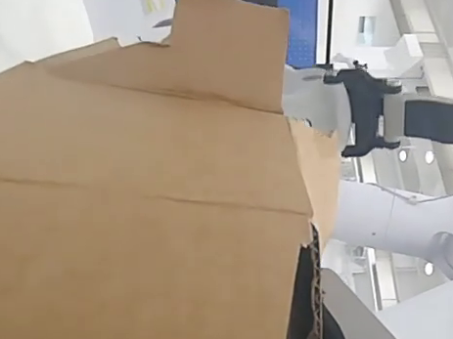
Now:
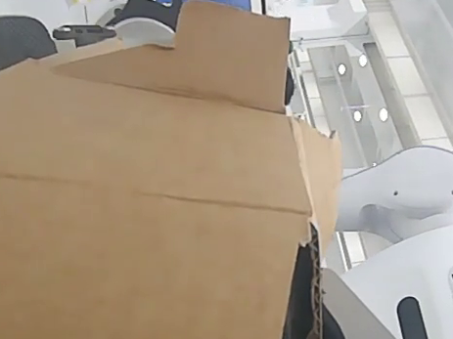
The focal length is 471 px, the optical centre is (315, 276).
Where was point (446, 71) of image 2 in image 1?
out of view
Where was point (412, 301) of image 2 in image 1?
out of view
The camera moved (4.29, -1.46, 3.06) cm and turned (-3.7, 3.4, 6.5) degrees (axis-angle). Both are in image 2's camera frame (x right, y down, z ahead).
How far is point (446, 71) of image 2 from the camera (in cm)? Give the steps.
Match in image 1: out of view, so can't triangulate
Depth by eye ≈ 589.9 cm
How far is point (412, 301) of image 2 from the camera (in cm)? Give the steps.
Match in image 1: out of view, so can't triangulate
Depth by eye ≈ 44.8 cm
